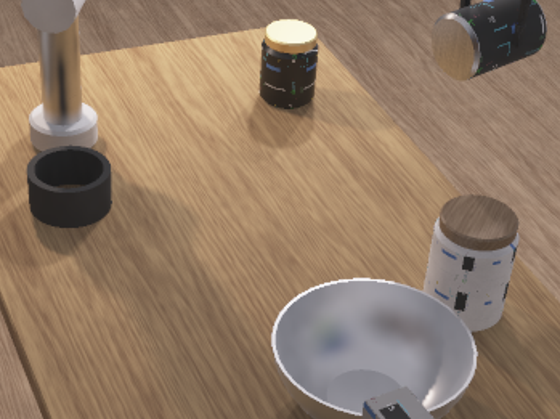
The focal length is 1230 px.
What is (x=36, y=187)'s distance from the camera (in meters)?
1.343

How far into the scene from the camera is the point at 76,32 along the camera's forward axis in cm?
140.8

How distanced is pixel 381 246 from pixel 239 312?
0.646 ft

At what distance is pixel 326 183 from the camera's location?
1.461m

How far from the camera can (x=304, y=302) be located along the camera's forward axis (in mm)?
1183

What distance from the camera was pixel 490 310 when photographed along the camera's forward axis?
1243mm

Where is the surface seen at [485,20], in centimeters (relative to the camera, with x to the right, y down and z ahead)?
(21.7, -20.0, 131.2)

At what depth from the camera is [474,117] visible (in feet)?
9.208

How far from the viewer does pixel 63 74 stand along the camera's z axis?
1.424 m

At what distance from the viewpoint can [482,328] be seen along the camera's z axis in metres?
1.254

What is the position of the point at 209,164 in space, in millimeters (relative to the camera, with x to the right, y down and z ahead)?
(-84, -54, 1479)

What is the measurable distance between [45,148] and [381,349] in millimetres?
501

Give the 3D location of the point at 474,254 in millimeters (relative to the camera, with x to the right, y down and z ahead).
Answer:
(189, 44, 1198)

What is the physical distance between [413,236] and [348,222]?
0.075m

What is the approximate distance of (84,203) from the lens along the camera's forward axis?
1347 millimetres

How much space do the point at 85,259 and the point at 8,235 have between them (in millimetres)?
95
